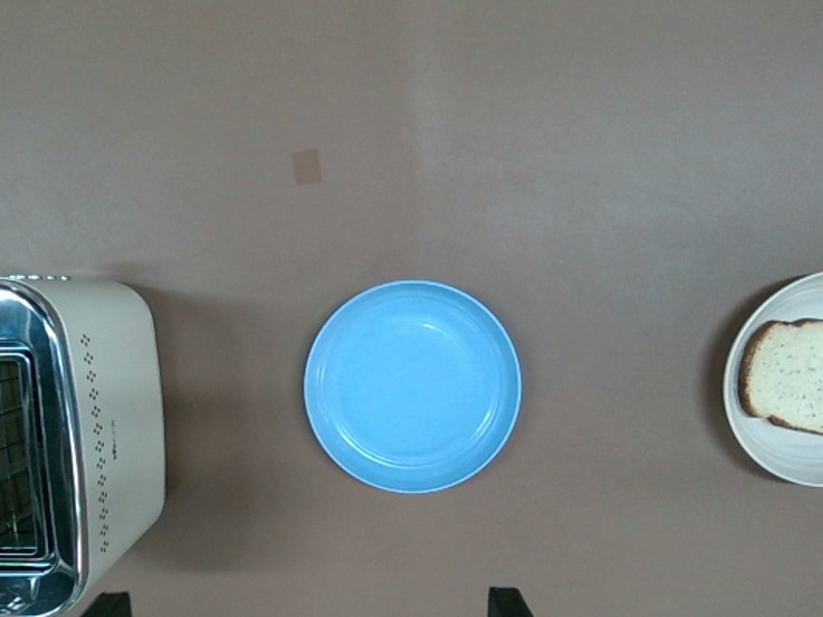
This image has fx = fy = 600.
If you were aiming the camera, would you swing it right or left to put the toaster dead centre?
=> Left.
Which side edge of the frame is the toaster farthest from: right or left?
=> Right.
